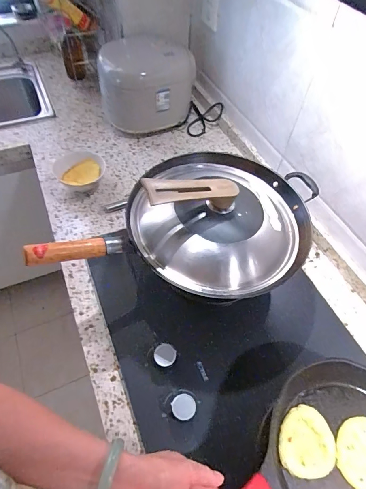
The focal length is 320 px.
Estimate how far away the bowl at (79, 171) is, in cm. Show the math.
Edges: (53, 169), (105, 169)
Actual size ~ 14.4 cm
Apparent size = 105 - 53 = 52 px
Depth = focal length * actual size / apparent size = 320 * 14.4 / 52 = 88.6 cm
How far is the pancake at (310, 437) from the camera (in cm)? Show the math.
Edges: (307, 405), (307, 479)
Actual size ~ 10.8 cm
Apparent size = 479 - 405 = 74 px
Depth = focal length * actual size / apparent size = 320 * 10.8 / 74 = 46.7 cm
